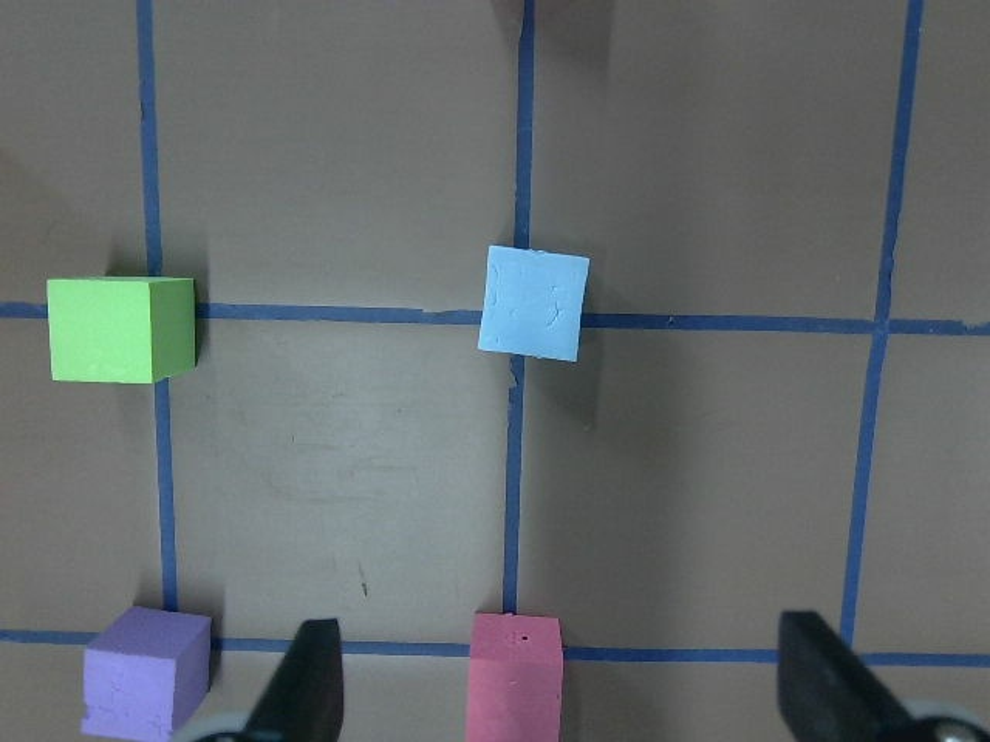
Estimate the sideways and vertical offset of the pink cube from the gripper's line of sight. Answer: The offset is 0.2 inches left and 6.4 inches down.
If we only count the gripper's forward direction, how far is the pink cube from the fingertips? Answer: About 10.7 inches.
